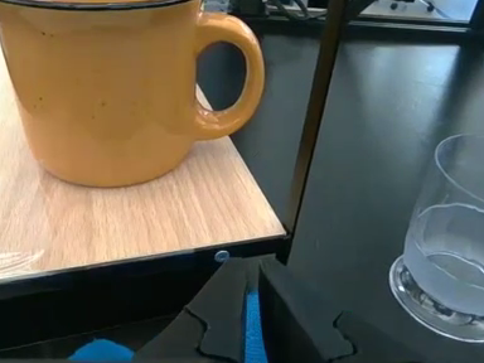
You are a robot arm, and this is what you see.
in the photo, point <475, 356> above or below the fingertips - Below.
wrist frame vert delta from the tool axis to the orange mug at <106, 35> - 7 centimeters up.
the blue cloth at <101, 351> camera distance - 17 centimeters.
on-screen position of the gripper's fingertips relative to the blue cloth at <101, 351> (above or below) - Above.
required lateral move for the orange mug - Left.
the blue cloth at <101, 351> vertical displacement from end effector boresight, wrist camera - 6 centimeters down.
